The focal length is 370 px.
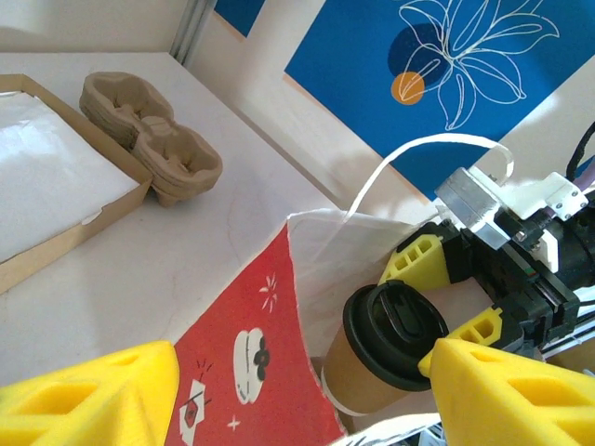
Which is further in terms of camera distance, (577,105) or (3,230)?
(577,105)

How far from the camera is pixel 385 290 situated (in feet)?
0.934

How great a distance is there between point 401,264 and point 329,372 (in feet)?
0.355

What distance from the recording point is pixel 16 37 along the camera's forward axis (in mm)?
553

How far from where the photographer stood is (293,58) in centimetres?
76.1

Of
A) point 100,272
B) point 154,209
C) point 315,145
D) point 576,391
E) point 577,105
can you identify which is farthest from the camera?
point 315,145

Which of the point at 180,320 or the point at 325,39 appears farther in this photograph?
the point at 325,39

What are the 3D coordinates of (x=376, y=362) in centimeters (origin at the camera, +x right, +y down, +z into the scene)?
(5.5, 9.7, 25.2)

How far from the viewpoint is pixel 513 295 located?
0.227m

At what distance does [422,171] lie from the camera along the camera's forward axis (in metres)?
0.736

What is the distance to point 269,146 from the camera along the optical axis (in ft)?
2.596

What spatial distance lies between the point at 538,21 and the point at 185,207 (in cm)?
62.3

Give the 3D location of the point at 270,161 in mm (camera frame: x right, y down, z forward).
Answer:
(-58, -126, 753)

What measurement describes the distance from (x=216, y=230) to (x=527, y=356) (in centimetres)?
42.0

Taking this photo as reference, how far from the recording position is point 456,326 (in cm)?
29.8

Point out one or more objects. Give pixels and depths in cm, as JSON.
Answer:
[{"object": "kraft-brown cup", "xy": [367, 373], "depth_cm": 26.0}]

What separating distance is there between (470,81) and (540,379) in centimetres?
68.6

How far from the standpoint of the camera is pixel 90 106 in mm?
479
